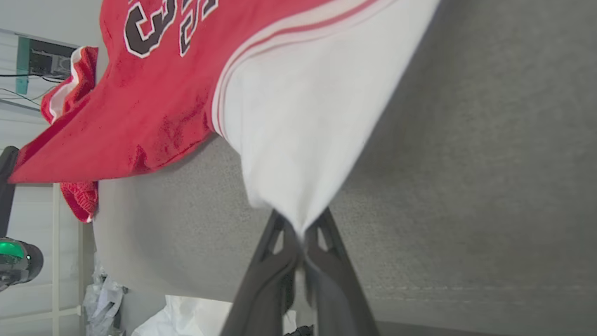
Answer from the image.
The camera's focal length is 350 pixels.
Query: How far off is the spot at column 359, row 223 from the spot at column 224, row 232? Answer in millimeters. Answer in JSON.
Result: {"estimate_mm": 131}
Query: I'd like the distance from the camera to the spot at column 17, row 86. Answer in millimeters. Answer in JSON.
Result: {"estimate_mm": 1466}
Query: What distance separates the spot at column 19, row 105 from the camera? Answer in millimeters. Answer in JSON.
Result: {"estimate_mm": 1619}
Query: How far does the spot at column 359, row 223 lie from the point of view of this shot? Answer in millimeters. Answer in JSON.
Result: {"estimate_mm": 133}
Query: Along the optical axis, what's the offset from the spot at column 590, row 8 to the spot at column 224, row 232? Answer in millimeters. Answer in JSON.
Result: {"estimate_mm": 150}
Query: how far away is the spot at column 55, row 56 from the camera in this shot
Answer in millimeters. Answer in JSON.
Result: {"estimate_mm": 1577}
